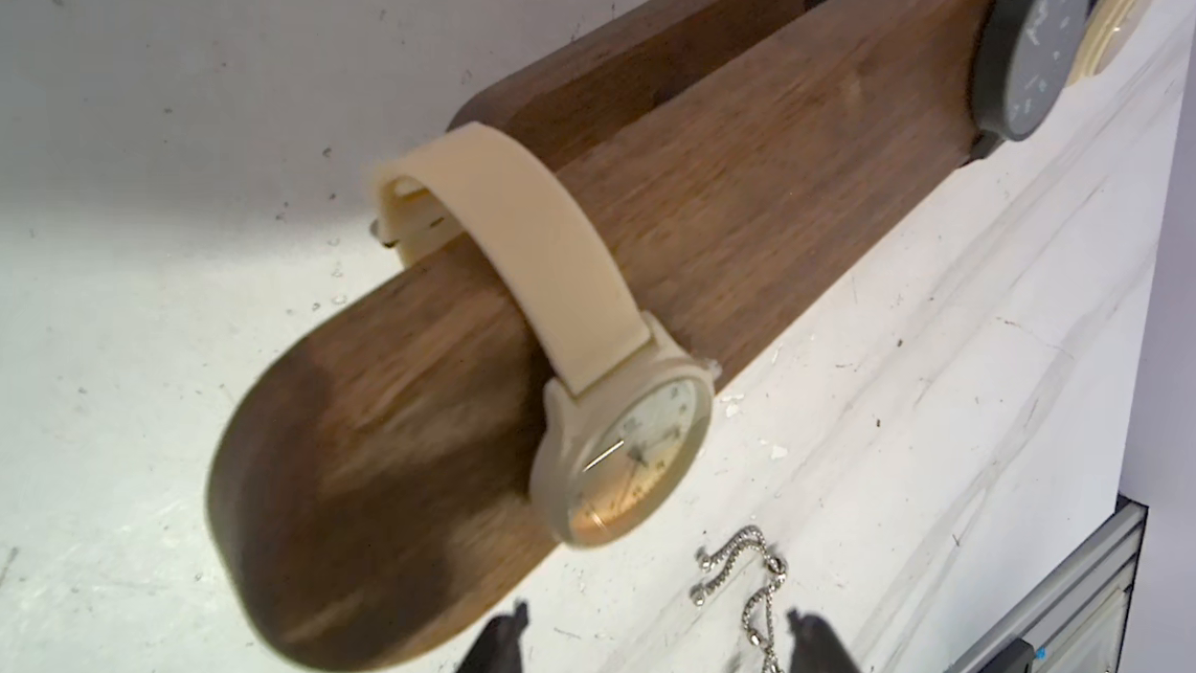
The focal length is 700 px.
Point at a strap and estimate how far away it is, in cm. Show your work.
Location: (469, 184)
Edge pixels: (409, 153), (628, 356)
Size in pixels = sqrt((628 - 409)^2 + (356 - 153)^2) = 299 px
Real size: about 4.2 cm
Depth = focal length * real size / size in pixels = 700 * 4.2 / 299 = 9.8 cm
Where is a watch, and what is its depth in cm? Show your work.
Location: (630, 389)
Edge pixels: (450, 132), (662, 500)
Size in pixels = sqrt((662 - 450)^2 + (500 - 132)^2) = 425 px
Real size: about 6.4 cm
Depth = focal length * real size / size in pixels = 700 * 6.4 / 425 = 10.5 cm
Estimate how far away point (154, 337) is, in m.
0.14
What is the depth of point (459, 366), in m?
0.09
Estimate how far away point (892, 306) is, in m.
0.31
